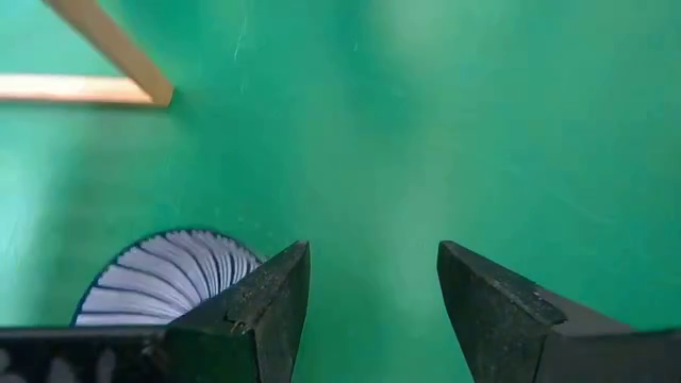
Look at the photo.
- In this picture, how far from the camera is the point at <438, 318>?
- 226 millimeters
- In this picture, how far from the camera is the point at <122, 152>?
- 270 millimeters
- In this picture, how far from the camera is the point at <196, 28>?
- 297 millimeters
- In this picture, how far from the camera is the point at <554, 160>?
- 249 millimeters
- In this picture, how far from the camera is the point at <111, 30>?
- 210 millimeters
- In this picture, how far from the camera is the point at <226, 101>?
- 277 millimeters
